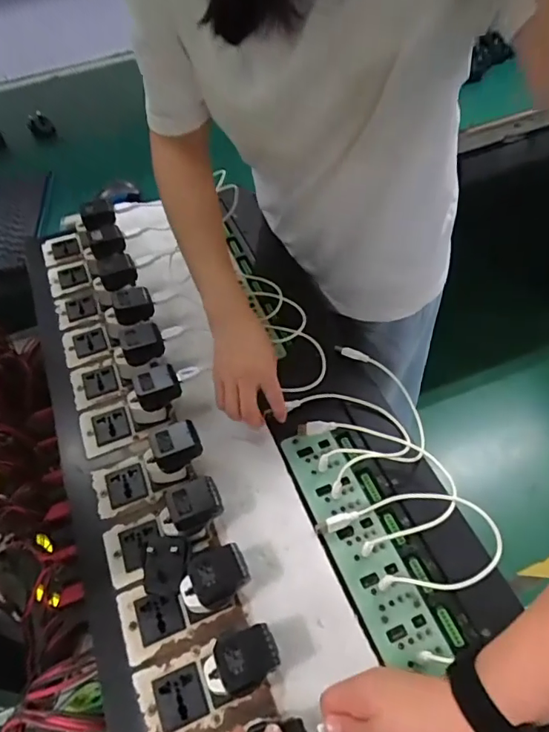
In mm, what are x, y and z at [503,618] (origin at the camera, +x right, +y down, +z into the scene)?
(209, 230, 457)

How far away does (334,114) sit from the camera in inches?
18.25

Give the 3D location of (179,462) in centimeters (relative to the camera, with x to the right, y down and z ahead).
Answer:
(-9.9, 10.0, 52.0)

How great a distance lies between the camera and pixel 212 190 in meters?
0.567

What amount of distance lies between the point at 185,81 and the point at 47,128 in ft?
2.608

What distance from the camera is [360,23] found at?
44.5 centimetres

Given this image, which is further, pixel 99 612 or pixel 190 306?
pixel 190 306

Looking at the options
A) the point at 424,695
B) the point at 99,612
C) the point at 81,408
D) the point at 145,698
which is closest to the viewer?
the point at 424,695

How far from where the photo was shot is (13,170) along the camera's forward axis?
112.8 cm

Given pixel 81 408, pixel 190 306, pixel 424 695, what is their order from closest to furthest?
pixel 424 695 → pixel 81 408 → pixel 190 306

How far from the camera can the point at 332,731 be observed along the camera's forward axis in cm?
37.6

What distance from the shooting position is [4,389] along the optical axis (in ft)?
2.511

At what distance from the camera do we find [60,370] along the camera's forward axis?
0.649 metres

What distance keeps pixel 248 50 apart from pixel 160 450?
0.378 meters

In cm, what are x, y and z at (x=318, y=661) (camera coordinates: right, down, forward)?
(3.9, 25.8, 43.7)

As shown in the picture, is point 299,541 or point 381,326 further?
point 381,326

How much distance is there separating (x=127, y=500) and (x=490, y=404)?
48.02 inches

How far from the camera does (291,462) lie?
564mm

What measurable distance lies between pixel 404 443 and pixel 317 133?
335 mm

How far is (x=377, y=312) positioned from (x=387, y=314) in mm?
15

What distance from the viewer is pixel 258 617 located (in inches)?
18.06

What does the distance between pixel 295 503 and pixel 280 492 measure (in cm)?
2.0
